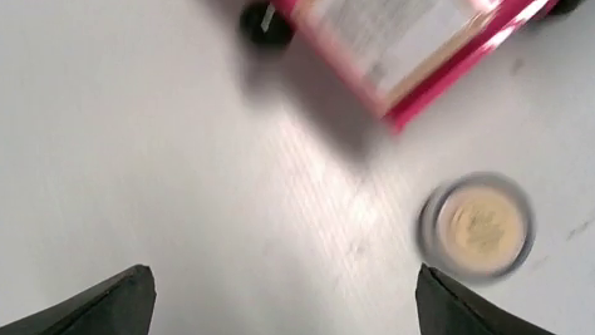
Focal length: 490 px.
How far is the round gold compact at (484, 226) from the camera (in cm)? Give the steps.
True size ≈ 6.6 cm
Edges: (421, 247), (531, 211)
Size in the image = √((531 - 421)² + (247 - 211)²) = 116 px
Distance from the camera = focal length · true size / size in the image = 490 · 6.6 / 116 = 27.9 cm
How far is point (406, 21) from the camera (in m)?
0.234
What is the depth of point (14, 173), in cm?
29.6
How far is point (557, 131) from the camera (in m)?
0.314
